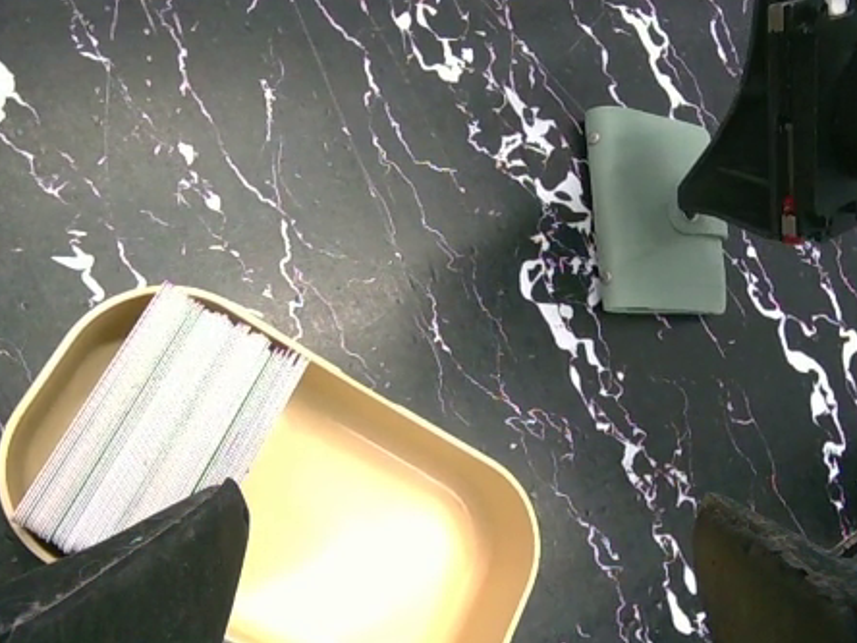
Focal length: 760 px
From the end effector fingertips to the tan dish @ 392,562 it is 0.18 m.
